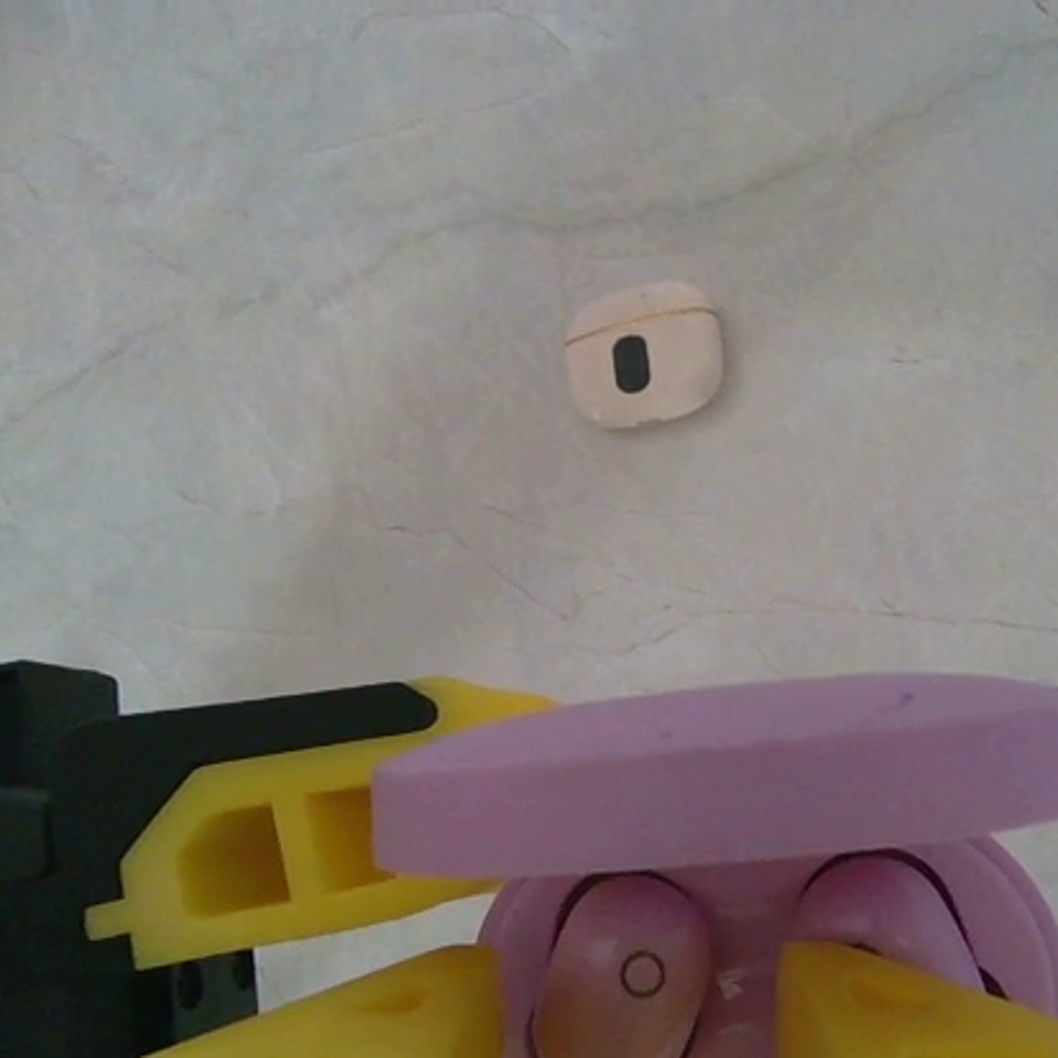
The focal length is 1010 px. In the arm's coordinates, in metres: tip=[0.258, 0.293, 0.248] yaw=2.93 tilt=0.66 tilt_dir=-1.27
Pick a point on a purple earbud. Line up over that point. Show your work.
Purple earbud: at (627, 992)
Spot straight below the gripper: (635, 995)
Offset right in the picture ≈ 0.000 m
Offset up in the picture ≈ 0.001 m
Picture right, in the arm's axes = (cos(yaw), sin(yaw)) = (cos(2.93), sin(2.93)) = (-0.978, 0.210)
Picture up, in the arm's axes = (-sin(yaw), cos(yaw)) = (-0.210, -0.978)
Move = offset right · picture right + offset up · picture up = 0.000 · (-0.978, 0.210) + 0.001 · (-0.210, -0.978) = (0.000, -0.001) m
Goal = tip + move = (0.258, 0.293) + (0.000, -0.001) = (0.258, 0.292) m
Distance to move = √(0.000² + (-0.001)²) = 0.001 m
Lined up before the move (within 0.02 m)? 0.001 < 0.02, so yes
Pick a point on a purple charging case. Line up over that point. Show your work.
Purple charging case: at (734, 767)
Spot straight below the gripper: (635, 995)
Offset right in the picture ≈ 0.017 m
Offset up in the picture ≈ 0.023 m
Picture right, in the arm's axes = (cos(yaw), sin(yaw)) = (cos(2.93), sin(2.93)) = (-0.978, 0.210)
Picture up, in the arm's axes = (-sin(yaw), cos(yaw)) = (-0.210, -0.978)
Move = offset right · picture right + offset up · picture up = 0.017 · (-0.978, 0.210) + 0.023 · (-0.210, -0.978) = (-0.021, -0.019) m
Goal = tip + move = (0.258, 0.293) + (-0.021, -0.019) = (0.237, 0.274) m
Distance to move = √((-0.021)² + (-0.019)²) = 0.028 m
Lined up before the move (within 0.02 m)? 0.028 ≥ 0.02, so no
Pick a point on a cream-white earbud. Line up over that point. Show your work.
Cream-white earbud: at (645, 351)
Spot straight below the gripper: (635, 995)
Offset right in the picture ≈ -0.073 m
Offset up in the picture ≈ 0.145 m
Picture right, in the arm's axes = (cos(yaw), sin(yaw)) = (cos(2.93), sin(2.93)) = (-0.978, 0.210)
Picture up, in the arm's axes = (-sin(yaw), cos(yaw)) = (-0.210, -0.978)
Move = offset right · picture right + offset up · picture up = -0.073 · (-0.978, 0.210) + 0.145 · (-0.210, -0.978) = (0.041, -0.157) m
Goal = tip + move = (0.258, 0.293) + (0.041, -0.157) = (0.299, 0.136) m
Distance to move = √(0.041² + (-0.157)²) = 0.162 m
Lined up before the move (within 0.02 m)? 0.162 ≥ 0.02, so no
